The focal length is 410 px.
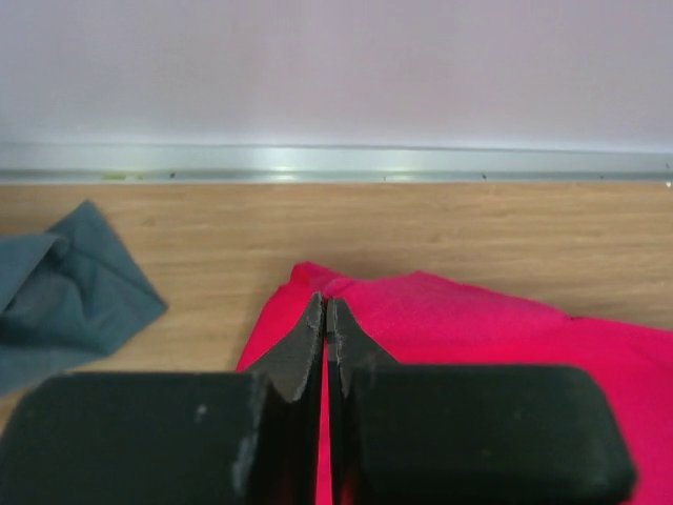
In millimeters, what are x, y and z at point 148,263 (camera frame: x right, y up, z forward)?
(-143, -7, 311)

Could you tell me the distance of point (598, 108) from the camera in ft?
1.11

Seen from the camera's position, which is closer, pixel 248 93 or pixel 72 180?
pixel 248 93

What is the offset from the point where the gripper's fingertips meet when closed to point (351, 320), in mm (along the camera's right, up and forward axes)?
(7, -1, -30)

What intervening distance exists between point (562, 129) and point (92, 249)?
15.75 inches

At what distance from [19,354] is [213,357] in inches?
4.63

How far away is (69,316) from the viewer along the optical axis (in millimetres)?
265

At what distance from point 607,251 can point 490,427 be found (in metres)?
0.43

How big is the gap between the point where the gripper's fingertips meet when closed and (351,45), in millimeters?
180

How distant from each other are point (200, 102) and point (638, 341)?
0.41 m

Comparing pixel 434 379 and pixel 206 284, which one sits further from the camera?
pixel 206 284

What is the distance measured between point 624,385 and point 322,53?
1.177 ft

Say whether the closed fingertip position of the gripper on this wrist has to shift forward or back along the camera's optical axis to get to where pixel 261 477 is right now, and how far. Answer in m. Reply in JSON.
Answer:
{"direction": "back", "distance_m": 0.115}

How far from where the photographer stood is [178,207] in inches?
12.70

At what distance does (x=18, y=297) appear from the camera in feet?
0.76

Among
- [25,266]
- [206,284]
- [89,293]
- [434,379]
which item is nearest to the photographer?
[434,379]

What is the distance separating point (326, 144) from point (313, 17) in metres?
0.13

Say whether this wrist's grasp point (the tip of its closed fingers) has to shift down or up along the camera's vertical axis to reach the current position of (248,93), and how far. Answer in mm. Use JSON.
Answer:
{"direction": "up", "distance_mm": 130}

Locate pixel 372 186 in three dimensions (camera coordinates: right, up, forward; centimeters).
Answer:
(3.0, 5.8, 35.5)

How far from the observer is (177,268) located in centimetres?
31.4

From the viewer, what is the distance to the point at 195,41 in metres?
0.24

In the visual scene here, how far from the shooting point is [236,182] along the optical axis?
1.100ft

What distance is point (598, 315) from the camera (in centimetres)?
37.2

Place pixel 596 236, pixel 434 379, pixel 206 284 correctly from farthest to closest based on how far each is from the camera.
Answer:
pixel 596 236 → pixel 206 284 → pixel 434 379

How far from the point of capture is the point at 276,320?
0.31 m

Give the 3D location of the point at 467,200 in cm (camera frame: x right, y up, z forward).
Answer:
(11.6, 4.9, 36.9)
